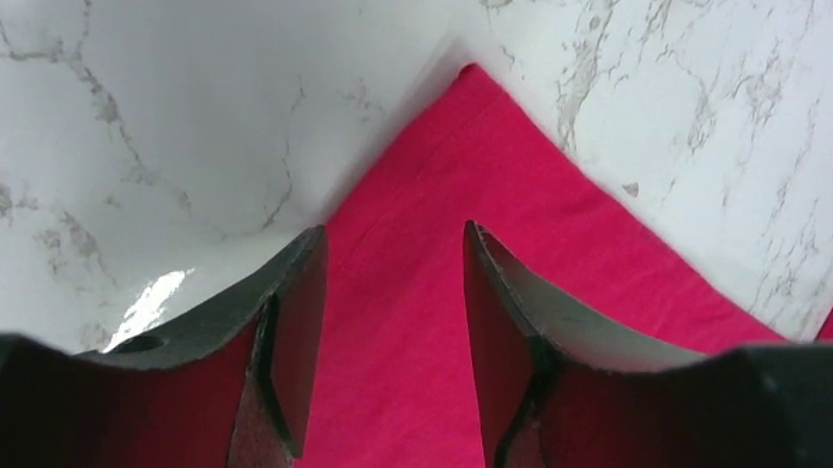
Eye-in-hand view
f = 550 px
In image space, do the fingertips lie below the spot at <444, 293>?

no

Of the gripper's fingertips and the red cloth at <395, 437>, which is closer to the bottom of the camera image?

the red cloth at <395, 437>

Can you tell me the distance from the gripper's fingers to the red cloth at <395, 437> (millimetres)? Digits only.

99

